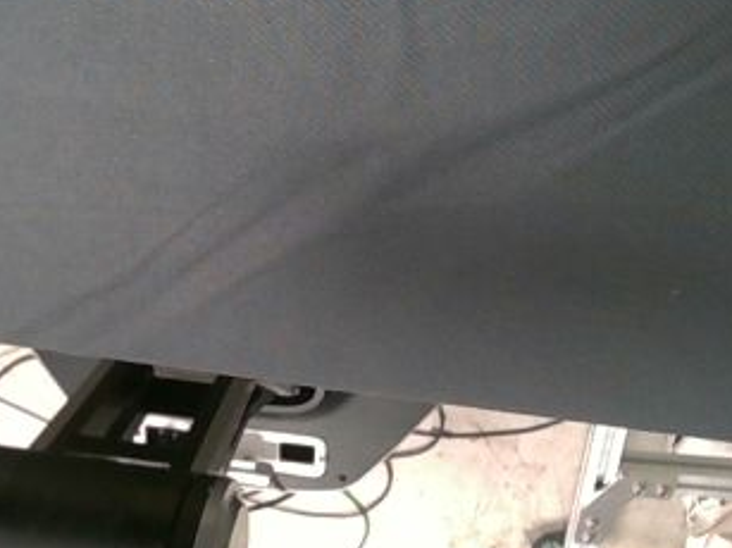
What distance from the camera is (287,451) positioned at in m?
0.998

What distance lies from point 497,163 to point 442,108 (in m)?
0.016

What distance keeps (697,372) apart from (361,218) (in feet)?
0.266

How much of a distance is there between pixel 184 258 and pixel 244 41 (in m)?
0.051

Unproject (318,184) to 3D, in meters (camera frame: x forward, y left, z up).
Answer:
(0.188, 0.010, 0.018)

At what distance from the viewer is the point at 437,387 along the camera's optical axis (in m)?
0.214

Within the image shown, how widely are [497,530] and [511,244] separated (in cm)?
135.4

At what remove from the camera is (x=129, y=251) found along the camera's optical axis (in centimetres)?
20.0

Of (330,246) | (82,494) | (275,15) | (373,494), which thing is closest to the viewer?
(275,15)

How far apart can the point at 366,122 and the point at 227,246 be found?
42mm

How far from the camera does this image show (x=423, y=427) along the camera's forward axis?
1.375 m

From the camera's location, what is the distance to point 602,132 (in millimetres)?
177

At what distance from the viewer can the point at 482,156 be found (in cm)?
18.2

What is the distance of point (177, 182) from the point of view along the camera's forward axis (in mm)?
190

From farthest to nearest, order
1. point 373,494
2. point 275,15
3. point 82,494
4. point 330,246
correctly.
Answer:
point 373,494
point 82,494
point 330,246
point 275,15

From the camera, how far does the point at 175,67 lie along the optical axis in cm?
17.6

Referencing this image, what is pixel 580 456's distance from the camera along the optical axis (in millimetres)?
1375

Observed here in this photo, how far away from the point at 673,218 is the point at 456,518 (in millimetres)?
1343

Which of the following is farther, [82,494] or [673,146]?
[82,494]

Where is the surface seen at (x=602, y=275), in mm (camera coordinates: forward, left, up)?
(194, -48, 0)

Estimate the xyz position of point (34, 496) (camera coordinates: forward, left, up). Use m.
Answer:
(0.499, 0.185, -0.125)

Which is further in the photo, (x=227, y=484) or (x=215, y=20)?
(x=227, y=484)

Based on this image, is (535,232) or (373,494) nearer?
(535,232)
